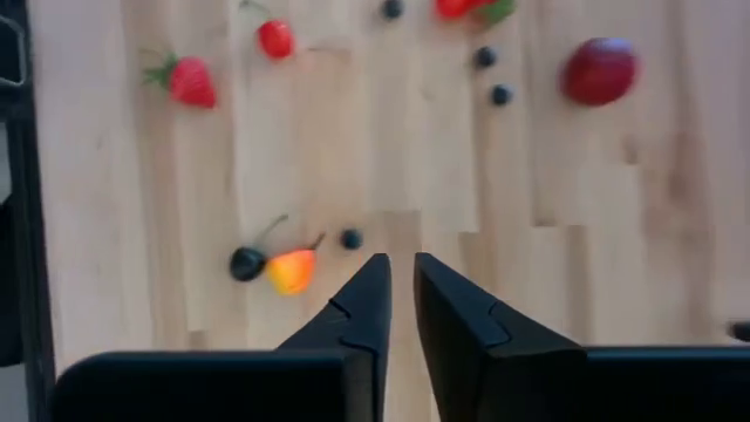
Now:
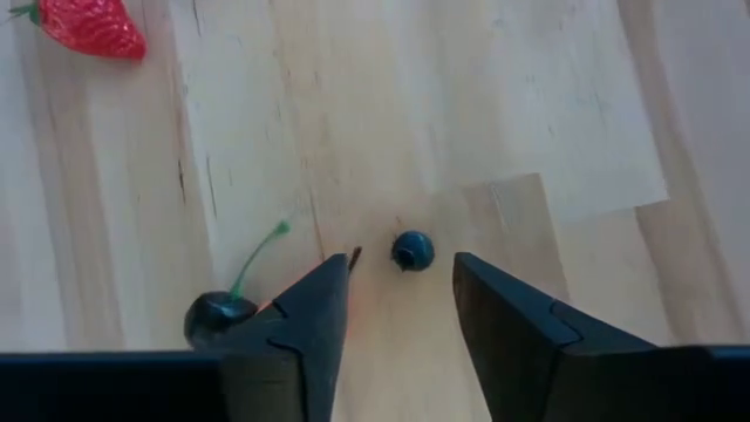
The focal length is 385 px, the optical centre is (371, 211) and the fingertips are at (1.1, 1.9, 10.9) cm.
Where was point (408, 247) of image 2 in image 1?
[350, 237]
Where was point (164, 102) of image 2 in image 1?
[223, 135]
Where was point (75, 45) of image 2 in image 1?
[179, 98]
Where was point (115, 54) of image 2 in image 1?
[200, 105]
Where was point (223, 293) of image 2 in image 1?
[251, 249]
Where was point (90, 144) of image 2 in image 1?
[173, 152]
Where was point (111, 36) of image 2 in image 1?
[201, 97]
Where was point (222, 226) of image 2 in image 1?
[247, 211]
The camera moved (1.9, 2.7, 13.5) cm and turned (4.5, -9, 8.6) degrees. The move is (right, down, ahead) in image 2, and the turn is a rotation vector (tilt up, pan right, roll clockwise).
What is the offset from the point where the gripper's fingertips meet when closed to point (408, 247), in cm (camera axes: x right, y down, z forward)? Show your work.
In image 1: (350, 237)
Lens distortion: small, but the shift is too small to rely on once the turn is undone
Estimated depth ≈ 14.4 cm
Right of the camera = (x - centre x) × depth / focal length = (408 - 371) × 14.4 / 385 = 1.4 cm
Down from the camera = (y - centre y) × depth / focal length = (247 - 211) × 14.4 / 385 = 1.3 cm
From the fingertips = (right, down, depth) - fingertips = (1.4, 1.3, 14.4) - (1.1, 1.9, 10.9) = (0.3, -0.6, 3.5) cm
Between the fingers? no
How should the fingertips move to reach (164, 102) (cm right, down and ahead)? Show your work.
In image 1: (223, 135)
Lens distortion: small
Without the rotation = (223, 135) rotated by (-4.5, 9, -8.6) degrees = (283, 186)
Shift in x = 283 - 164 = 119 px
Pixels from centre = 283 - 371 = -88 px
Depth = (focal length × move right - pixels from centre × move ahead) / shift = (385 × 1.9 - (-88) × 13.5) / 119 = (731.5 - (-1188)) / 119 = 1919.5 / 119 = 16.1 cm
Right of the camera = (x - centre x) × depth / focal length = (164 - 371) × 16.1 / 385 = -8.7 cm
Down from the camera = (y - centre y) × depth / focal length = (102 - 211) × 16.1 / 385 = -4.6 cm
From the fingertips = (right, down, depth) - fingertips = (-8.7, -4.6, 16.1) - (1.1, 1.9, 10.9) = (-9.8, -6.5, 5.2) cm
Between the fingers? no
